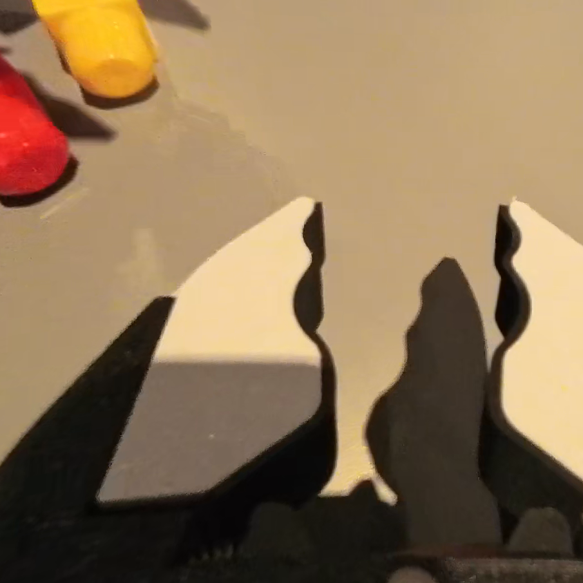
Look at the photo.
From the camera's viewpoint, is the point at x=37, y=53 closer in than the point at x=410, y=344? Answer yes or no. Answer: no
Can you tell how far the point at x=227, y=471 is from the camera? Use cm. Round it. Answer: roughly 7 cm
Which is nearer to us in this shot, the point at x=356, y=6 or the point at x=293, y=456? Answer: the point at x=293, y=456
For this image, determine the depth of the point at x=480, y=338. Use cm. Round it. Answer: roughly 17 cm
